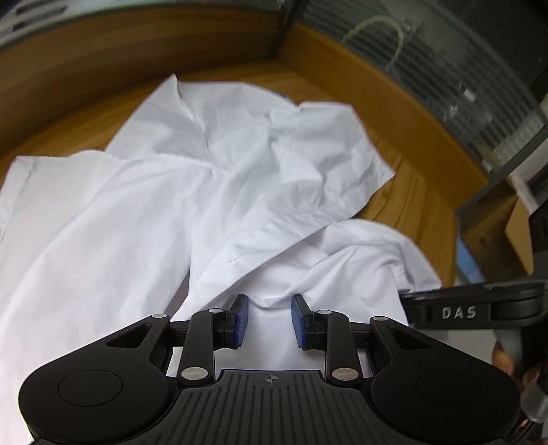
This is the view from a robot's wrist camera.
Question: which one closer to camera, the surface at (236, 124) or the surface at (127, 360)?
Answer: The surface at (127, 360).

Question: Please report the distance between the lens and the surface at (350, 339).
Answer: 7.9 cm.

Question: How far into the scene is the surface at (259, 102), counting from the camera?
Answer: 35.0 cm.

